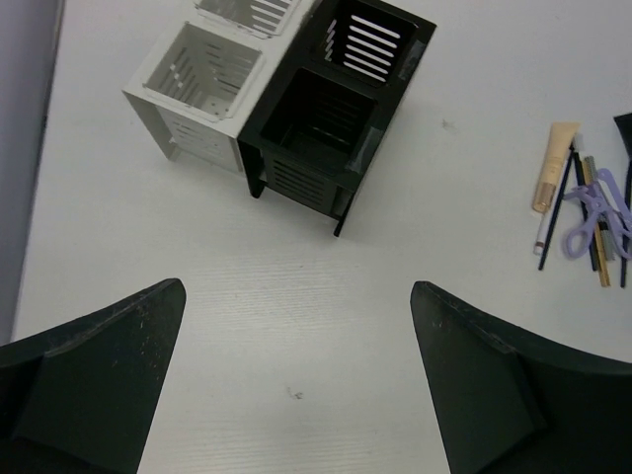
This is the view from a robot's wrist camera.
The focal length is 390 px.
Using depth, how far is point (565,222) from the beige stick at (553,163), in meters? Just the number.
0.070
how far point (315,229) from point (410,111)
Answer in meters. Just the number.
0.193
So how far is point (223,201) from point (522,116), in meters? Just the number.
0.380
